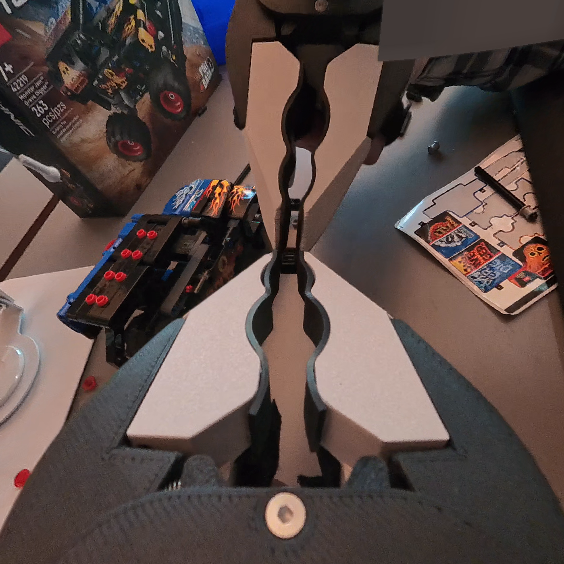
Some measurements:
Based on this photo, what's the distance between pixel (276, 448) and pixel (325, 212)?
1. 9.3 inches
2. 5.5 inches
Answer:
2
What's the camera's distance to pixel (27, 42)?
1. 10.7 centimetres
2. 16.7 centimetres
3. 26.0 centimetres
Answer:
3
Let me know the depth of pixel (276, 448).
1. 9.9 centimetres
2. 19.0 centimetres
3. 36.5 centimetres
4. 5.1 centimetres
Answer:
2
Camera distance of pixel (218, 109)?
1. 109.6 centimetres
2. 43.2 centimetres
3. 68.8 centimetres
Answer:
2
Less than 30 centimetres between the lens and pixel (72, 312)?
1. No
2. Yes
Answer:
2
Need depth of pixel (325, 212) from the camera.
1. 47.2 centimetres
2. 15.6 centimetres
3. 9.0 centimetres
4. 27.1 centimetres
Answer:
2
